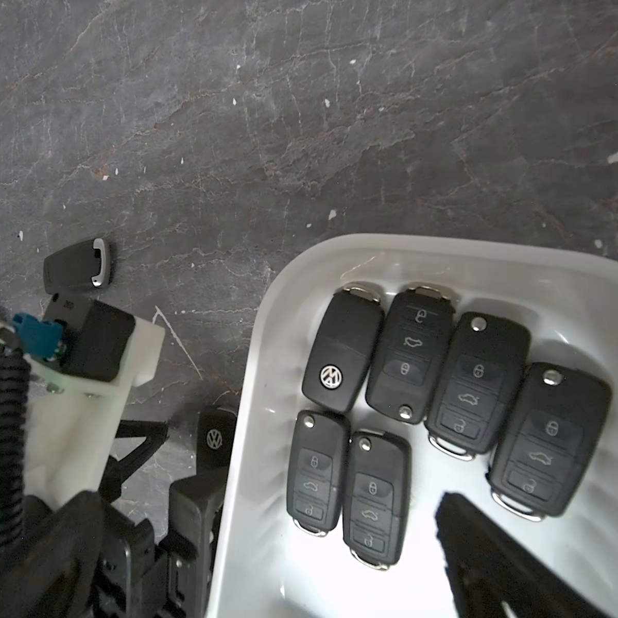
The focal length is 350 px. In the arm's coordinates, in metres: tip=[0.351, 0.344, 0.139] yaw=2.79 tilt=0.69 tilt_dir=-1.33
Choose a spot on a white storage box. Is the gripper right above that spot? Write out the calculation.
White storage box: at (600, 262)
Going straight down, the gripper lands at: (361, 420)
Offset right in the picture ≈ 0.093 m
Offset up in the picture ≈ 0.067 m
Picture right, in the arm's axes = (cos(yaw), sin(yaw)) = (cos(2.79), sin(2.79)) = (-0.939, 0.344)
Picture up, in the arm's axes = (-sin(yaw), cos(yaw)) = (-0.344, -0.939)
Move = offset right · picture right + offset up · picture up = 0.093 · (-0.939, 0.344) + 0.067 · (-0.344, -0.939) = (-0.110, -0.031) m
Goal = tip + move = (0.351, 0.344) + (-0.110, -0.031) = (0.241, 0.313) m
Distance to move = √((-0.110)² + (-0.031)²) = 0.114 m
Lined up (within 0.02 m)? 0.114 ≥ 0.02, so no
